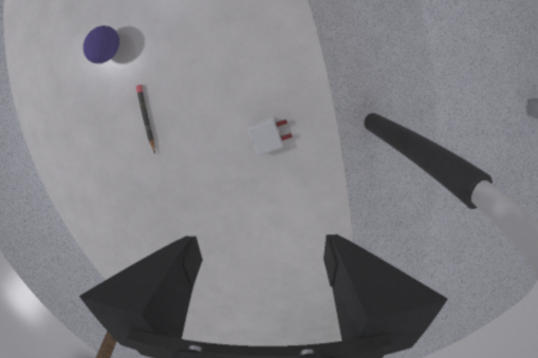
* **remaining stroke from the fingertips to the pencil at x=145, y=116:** 24 centimetres.
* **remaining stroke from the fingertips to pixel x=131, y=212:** 25 centimetres.
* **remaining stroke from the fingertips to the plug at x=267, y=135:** 23 centimetres.
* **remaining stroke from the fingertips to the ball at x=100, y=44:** 19 centimetres.
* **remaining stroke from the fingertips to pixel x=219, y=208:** 25 centimetres.
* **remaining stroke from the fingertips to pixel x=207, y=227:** 25 centimetres.
